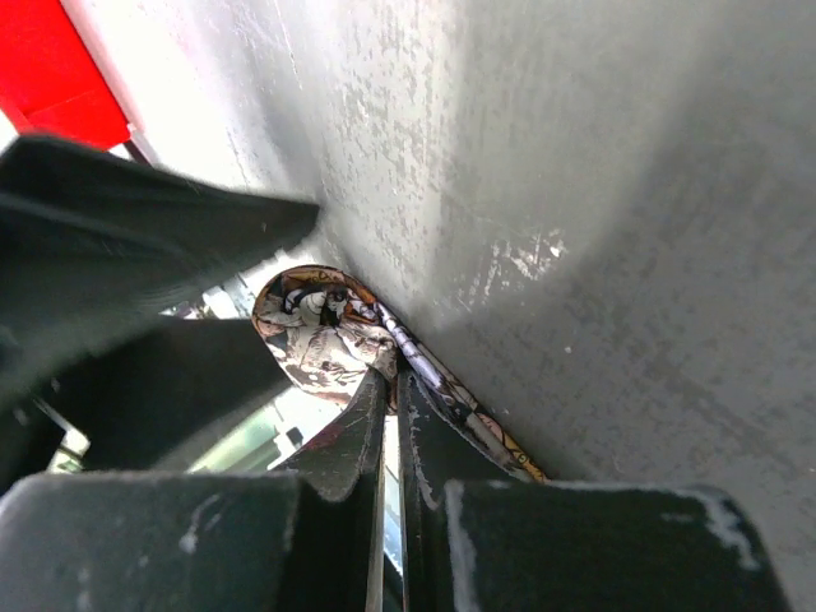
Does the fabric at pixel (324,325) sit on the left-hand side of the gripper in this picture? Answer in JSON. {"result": true}
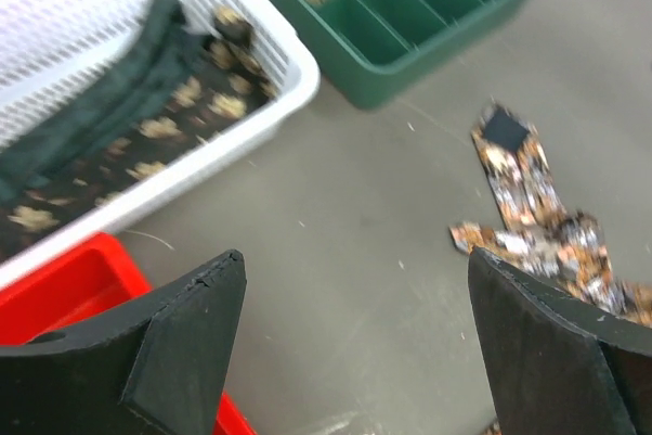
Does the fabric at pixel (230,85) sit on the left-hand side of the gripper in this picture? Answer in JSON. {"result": true}
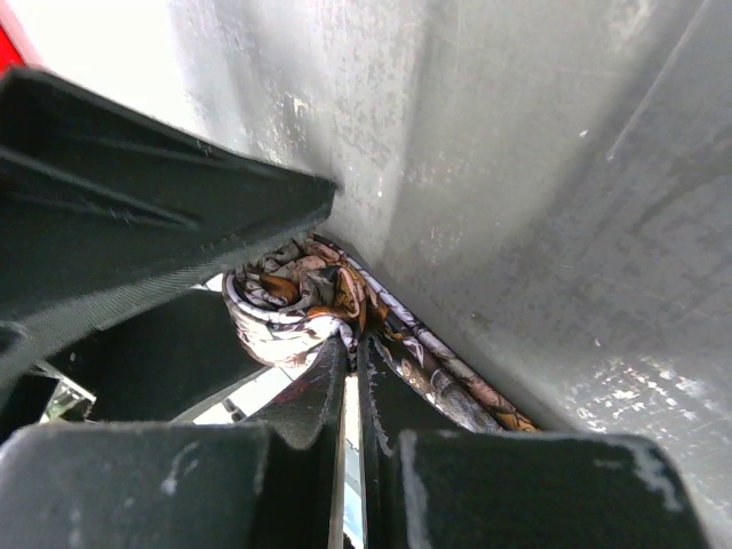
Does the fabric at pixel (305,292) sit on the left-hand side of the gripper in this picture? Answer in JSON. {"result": true}
